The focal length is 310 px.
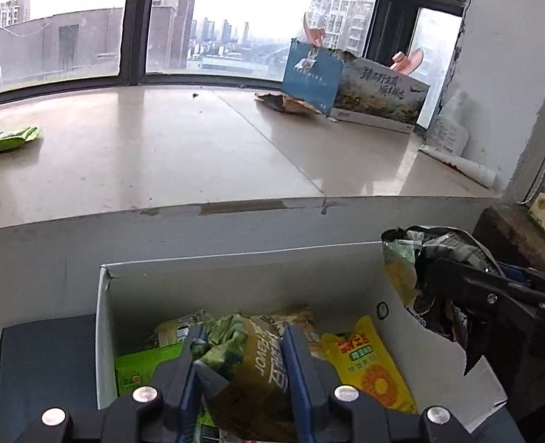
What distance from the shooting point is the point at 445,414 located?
0.061m

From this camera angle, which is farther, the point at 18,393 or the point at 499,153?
the point at 499,153

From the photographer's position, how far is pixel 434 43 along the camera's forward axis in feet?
2.399

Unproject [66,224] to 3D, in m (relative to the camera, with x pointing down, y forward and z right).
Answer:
(-0.001, 0.224, -0.175)

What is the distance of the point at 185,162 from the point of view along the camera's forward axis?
1.124 ft

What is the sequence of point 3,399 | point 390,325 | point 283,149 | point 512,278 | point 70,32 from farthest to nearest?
point 70,32 > point 283,149 > point 390,325 > point 3,399 > point 512,278

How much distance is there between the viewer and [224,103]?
58.6cm

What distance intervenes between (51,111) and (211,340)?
1.862 feet

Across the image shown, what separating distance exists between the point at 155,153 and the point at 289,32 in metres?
0.640

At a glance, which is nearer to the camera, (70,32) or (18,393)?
(18,393)

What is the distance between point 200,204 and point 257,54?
26.02 inches

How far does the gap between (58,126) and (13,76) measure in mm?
380

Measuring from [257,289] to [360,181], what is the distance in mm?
222

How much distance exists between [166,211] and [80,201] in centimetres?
8.3

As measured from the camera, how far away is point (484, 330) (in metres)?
0.117

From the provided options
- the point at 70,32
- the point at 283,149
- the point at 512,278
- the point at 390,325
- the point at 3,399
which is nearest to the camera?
the point at 512,278

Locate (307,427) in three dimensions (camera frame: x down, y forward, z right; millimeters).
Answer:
(52, 67, 10)

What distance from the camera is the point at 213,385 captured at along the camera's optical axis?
85mm

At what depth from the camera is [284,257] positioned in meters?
0.267

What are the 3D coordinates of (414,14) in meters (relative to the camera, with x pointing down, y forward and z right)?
(-0.665, 0.749, 0.459)

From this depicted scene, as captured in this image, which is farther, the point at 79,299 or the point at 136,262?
the point at 79,299

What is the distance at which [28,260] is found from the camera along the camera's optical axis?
0.217 meters

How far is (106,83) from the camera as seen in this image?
0.609m
